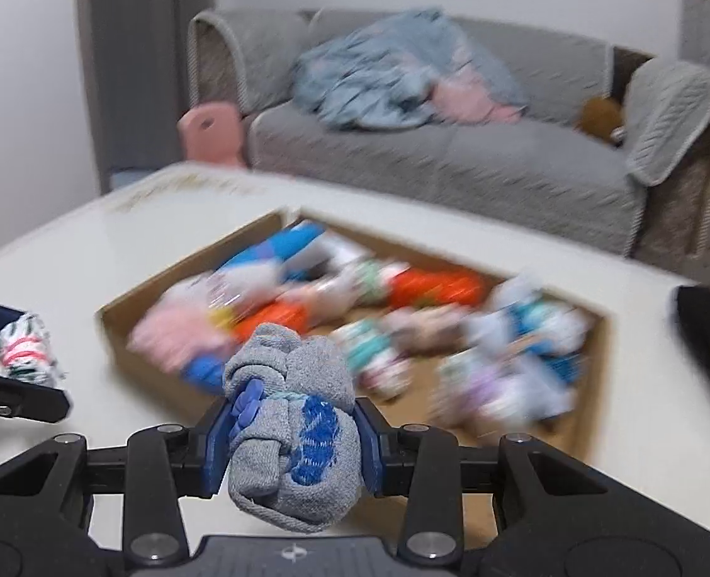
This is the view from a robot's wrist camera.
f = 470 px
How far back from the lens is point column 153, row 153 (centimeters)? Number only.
211.4
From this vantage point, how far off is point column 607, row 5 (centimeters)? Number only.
132.0
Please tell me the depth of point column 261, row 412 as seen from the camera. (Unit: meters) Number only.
0.119
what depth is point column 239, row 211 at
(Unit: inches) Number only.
22.5
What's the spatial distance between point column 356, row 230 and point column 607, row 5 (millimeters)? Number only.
1644
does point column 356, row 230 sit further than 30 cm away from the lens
Yes
